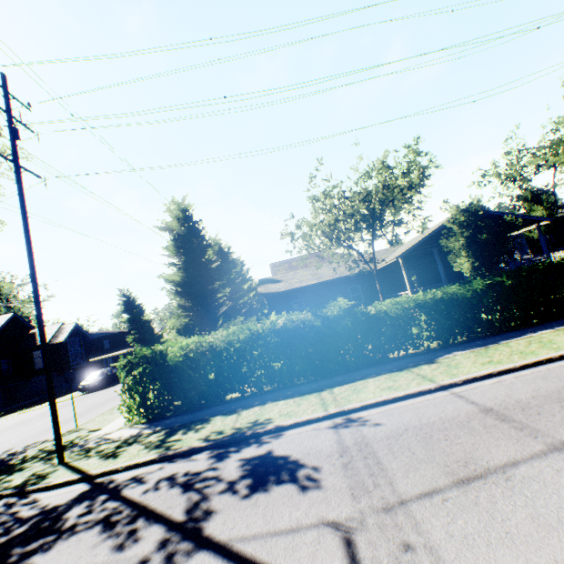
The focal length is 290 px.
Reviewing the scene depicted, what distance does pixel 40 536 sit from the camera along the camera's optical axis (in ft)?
15.7

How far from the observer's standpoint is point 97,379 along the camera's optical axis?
85.7ft

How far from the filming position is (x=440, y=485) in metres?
3.64

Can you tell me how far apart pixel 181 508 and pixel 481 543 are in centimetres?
406

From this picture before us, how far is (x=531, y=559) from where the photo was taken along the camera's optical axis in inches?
97.7

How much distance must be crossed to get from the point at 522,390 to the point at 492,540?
401 cm

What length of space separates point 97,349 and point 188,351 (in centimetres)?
5679

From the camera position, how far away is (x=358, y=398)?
7158mm

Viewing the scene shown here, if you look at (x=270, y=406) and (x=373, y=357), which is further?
(x=373, y=357)

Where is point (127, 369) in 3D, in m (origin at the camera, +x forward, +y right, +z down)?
(10.15, -5.38, 3.07)

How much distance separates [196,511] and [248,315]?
2481 centimetres

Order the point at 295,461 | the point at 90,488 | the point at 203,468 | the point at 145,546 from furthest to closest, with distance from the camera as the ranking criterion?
the point at 90,488, the point at 203,468, the point at 295,461, the point at 145,546

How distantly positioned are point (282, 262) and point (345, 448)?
4613 cm

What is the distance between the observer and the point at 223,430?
7295mm

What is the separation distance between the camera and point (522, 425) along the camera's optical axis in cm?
450

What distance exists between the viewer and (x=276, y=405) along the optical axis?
8292 millimetres

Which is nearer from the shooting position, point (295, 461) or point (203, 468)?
point (295, 461)

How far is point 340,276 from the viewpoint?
79.2 ft

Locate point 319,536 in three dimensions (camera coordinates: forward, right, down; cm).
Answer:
(331, 43, 290)

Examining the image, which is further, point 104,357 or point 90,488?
point 104,357

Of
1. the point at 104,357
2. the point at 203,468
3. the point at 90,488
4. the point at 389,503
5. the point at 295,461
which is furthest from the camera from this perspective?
the point at 104,357

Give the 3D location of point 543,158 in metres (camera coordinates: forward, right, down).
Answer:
(19.12, 17.20, -8.08)

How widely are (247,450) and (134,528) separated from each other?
2.28 meters
